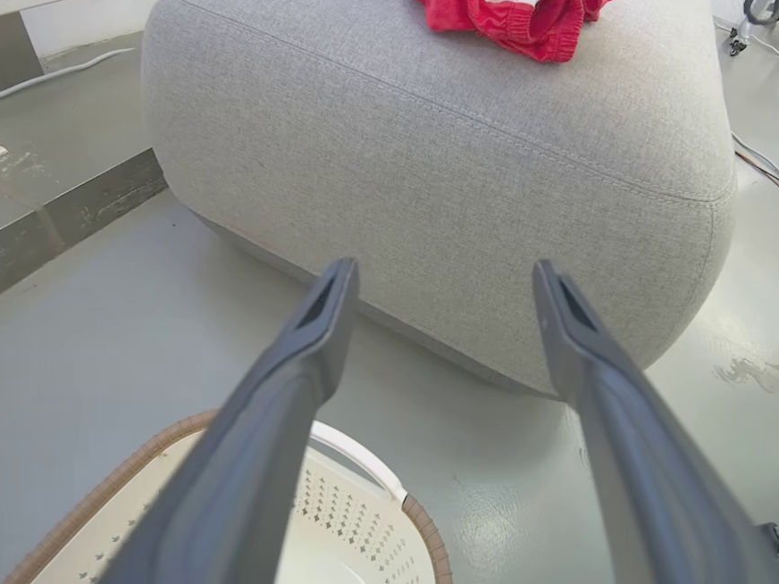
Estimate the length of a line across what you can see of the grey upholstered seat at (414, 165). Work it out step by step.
Actual size ≈ 50.7 cm
Opposite edges: (160, 162), (733, 170)
Size in the image = sqrt((733 - 160)^2 + (170 - 162)^2) = 573 px
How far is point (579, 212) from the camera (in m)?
0.297
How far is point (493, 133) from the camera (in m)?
0.301
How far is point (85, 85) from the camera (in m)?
0.640
